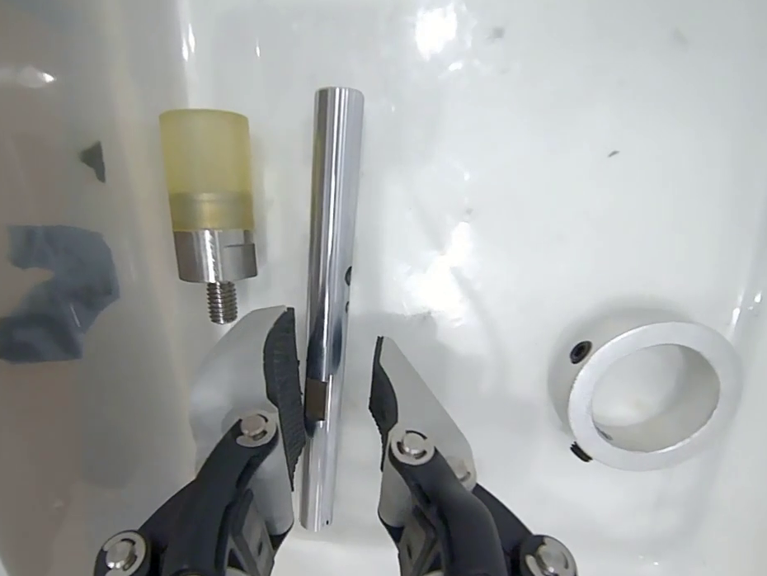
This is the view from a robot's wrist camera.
Q1. A vertical partition drawn in the image halfway between the plug @ (205, 194) and the steel rod @ (333, 219) splits the picture in two. Which part holds the plug @ (205, 194): left or right?
A1. Left.

Q2. To remove the part of the white tray @ (560, 152) from the shot by discarding one half, right or left, which half goes?
A2. Right.

Q3. To place a cup beside the steel rod @ (333, 219) on the side away from the plug @ (205, 194), should it go left or right of the steel rod @ (333, 219) in the image?
A3. Right.

Q4. If this photo were cropped to just its left half, would most of the white tray @ (560, 152) survive the crop?
A4. No.

